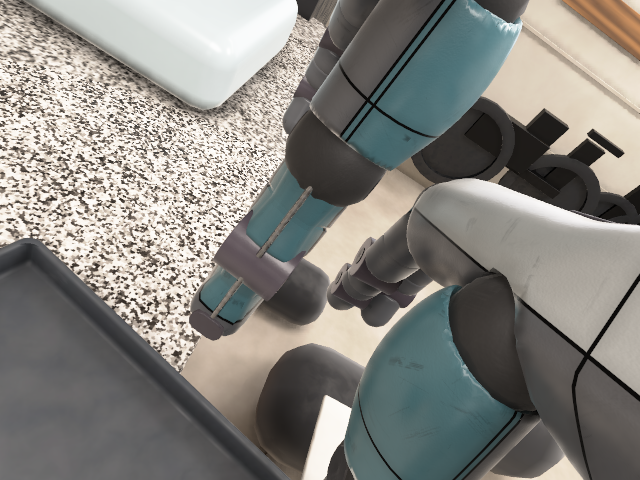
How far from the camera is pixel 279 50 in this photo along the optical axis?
1.05 m

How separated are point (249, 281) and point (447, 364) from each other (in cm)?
7.0

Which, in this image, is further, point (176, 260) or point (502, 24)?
point (176, 260)

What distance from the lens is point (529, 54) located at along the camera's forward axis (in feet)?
7.66

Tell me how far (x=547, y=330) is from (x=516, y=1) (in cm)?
7.7

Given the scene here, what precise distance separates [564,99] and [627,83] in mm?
298

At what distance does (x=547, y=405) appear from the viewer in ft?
0.25

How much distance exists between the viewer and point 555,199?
2.44 meters

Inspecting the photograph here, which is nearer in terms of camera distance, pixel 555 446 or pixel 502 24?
pixel 502 24

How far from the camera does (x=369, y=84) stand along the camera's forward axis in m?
0.11

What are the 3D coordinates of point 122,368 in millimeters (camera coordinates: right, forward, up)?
(-214, 464, -139)

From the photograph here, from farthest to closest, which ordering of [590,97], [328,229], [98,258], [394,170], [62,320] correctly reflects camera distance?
[394,170], [590,97], [328,229], [98,258], [62,320]

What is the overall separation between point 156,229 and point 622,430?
617 mm

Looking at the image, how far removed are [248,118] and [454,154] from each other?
1748mm

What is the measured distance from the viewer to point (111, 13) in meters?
0.71

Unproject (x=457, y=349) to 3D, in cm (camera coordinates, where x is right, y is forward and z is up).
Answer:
(3.0, 9.3, -2.4)

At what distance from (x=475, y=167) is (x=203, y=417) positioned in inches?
88.72

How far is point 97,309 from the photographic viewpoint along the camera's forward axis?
461 mm

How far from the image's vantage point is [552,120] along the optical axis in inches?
84.10

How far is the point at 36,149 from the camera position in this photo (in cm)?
59.6

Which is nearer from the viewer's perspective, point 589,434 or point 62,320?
point 589,434

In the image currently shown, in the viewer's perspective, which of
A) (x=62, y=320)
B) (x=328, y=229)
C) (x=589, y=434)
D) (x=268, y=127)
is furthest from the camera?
(x=328, y=229)

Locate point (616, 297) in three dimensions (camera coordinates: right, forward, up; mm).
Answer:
(49, 71, -10)
